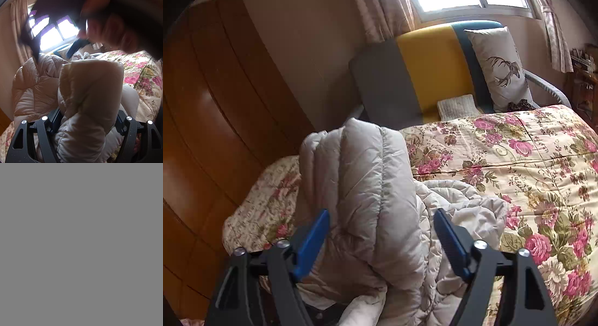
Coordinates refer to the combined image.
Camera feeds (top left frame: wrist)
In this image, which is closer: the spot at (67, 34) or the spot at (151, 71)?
Depth-wise, of the spot at (67, 34) and the spot at (151, 71), the nearer is the spot at (151, 71).
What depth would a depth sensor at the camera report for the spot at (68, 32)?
From where the picture was taken, the spot at (68, 32) is about 149.6 cm away.
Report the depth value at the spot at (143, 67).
The camera is separated from the spot at (143, 67) by 23.6 cm.
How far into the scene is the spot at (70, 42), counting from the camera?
The spot at (70, 42) sits 154.9 cm from the camera.
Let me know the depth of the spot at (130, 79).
The distance from the camera to the spot at (130, 79) is 22.7 cm.
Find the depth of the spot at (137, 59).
In this image, the depth of the spot at (137, 59) is roughly 32.8 cm.
